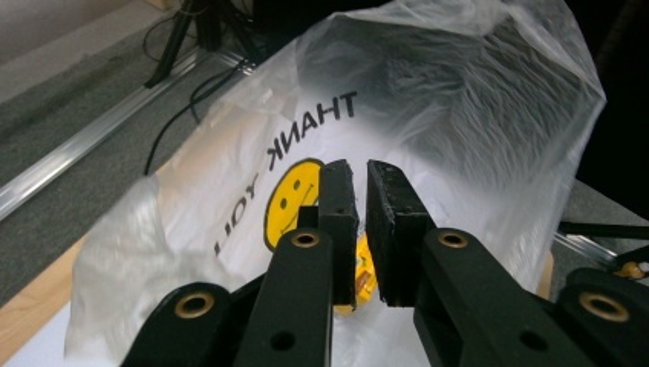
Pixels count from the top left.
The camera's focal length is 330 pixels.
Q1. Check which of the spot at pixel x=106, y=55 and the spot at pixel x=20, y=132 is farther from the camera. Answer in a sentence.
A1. Comparing the spot at pixel x=106, y=55 with the spot at pixel x=20, y=132, the object at greater depth is the spot at pixel x=106, y=55.

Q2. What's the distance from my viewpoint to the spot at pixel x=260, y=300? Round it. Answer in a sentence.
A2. Looking through the camera, the spot at pixel x=260, y=300 is about 2 in away.

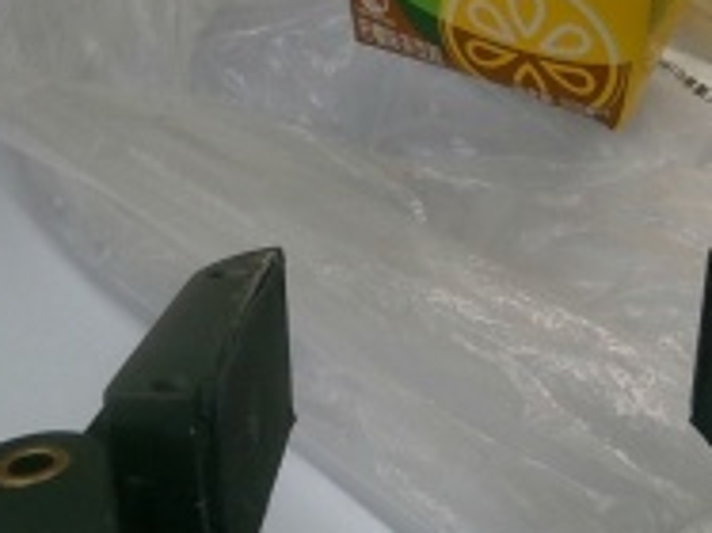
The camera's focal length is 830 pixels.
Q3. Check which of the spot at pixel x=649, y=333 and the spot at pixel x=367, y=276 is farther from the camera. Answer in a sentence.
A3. Comparing the spot at pixel x=649, y=333 with the spot at pixel x=367, y=276, the object at greater depth is the spot at pixel x=367, y=276.

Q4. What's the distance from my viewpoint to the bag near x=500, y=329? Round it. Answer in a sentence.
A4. Looking through the camera, the bag near x=500, y=329 is about 7 in away.

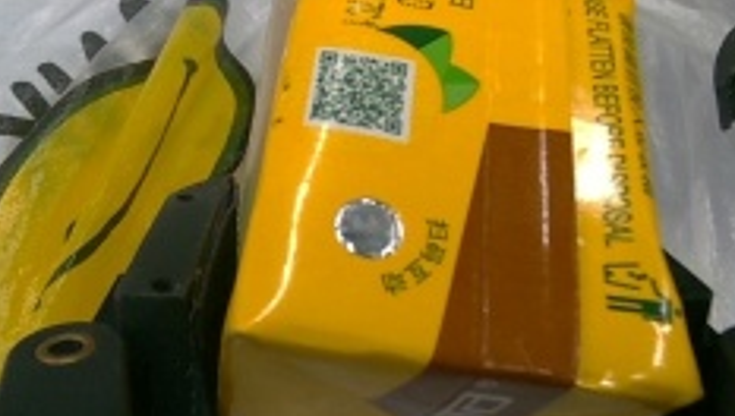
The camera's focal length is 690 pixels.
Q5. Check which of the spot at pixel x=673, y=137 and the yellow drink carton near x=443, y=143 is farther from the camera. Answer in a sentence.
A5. Comparing the spot at pixel x=673, y=137 with the yellow drink carton near x=443, y=143, the object at greater depth is the spot at pixel x=673, y=137.

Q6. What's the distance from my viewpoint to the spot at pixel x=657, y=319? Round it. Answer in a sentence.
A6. Looking through the camera, the spot at pixel x=657, y=319 is about 3 in away.

